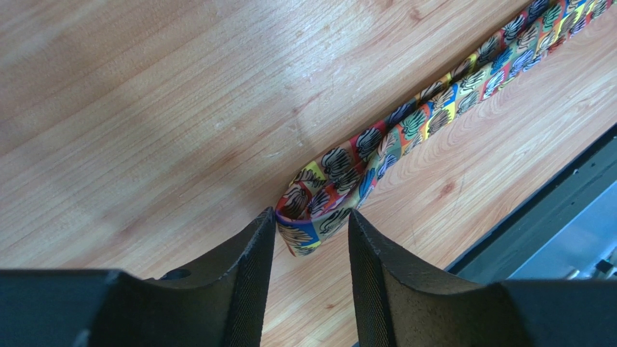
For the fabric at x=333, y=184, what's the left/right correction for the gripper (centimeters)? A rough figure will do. 1 cm to the right or so.
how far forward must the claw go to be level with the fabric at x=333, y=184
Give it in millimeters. Roughly 23 mm ahead of the tips.
